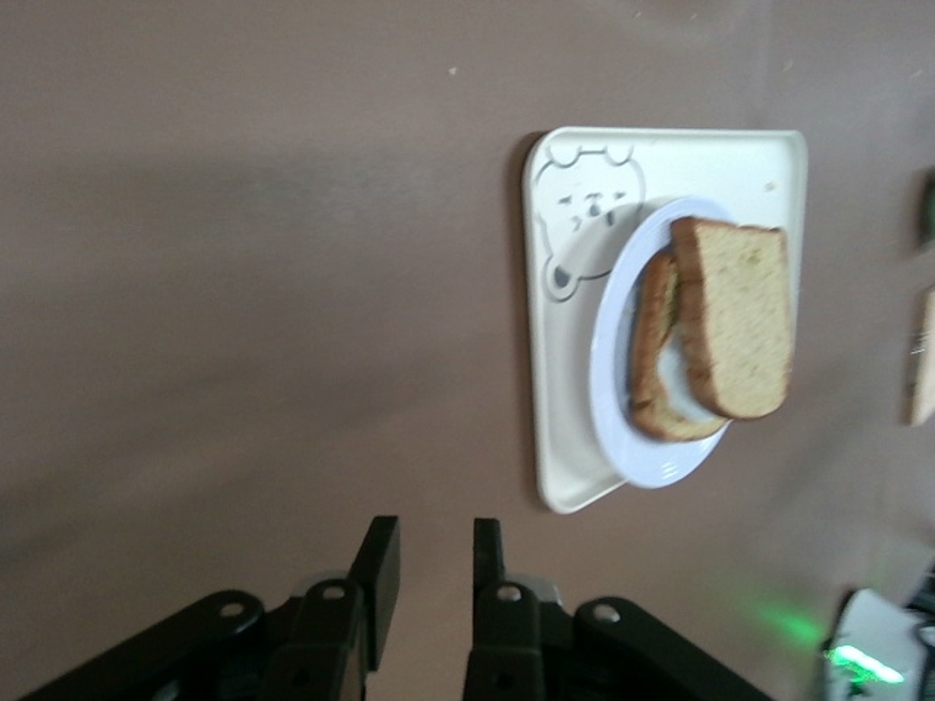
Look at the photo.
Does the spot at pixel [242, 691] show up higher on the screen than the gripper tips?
no
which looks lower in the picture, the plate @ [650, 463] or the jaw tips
the jaw tips
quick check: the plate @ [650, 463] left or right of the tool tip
right
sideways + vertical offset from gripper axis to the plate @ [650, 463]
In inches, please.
5.8 in right / 1.8 in down
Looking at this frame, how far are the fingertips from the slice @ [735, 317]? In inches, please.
about 12.7 in
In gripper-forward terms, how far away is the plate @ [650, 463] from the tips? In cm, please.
about 27.2 cm
